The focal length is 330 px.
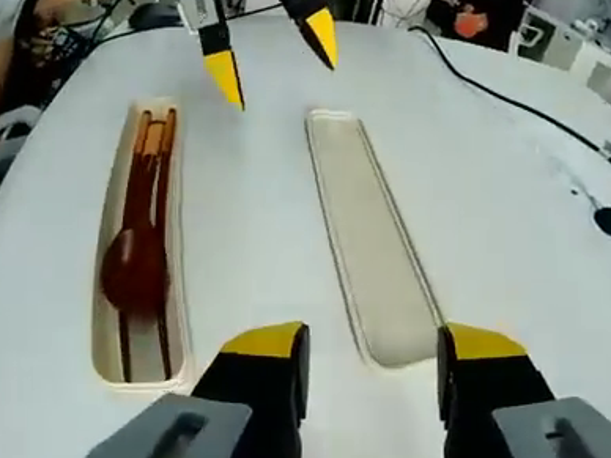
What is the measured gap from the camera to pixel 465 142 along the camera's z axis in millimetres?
318

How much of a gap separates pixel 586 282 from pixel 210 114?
0.375 m

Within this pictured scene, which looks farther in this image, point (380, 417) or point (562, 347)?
point (562, 347)

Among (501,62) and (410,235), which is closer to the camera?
(410,235)

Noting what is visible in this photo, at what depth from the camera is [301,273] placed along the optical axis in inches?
7.93

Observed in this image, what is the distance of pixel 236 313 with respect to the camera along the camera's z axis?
18.0 centimetres

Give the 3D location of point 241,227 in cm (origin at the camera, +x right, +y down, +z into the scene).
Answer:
(-4.2, 0.0, 21.9)

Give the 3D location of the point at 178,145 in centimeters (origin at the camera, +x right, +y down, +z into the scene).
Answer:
(-10.8, -6.4, 25.8)

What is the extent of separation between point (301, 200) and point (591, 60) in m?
3.431

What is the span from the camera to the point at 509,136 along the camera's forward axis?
342mm

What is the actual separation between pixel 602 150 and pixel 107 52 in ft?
2.114

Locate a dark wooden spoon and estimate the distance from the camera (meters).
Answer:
[133,251], 0.166 meters

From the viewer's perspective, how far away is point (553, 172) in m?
0.305

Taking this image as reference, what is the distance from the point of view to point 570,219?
10.07 inches

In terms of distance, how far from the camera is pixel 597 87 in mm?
2142

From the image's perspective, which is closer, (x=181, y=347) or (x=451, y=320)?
(x=181, y=347)

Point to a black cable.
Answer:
(517, 103)

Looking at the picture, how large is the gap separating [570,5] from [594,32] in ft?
4.821

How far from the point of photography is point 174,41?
0.401 m
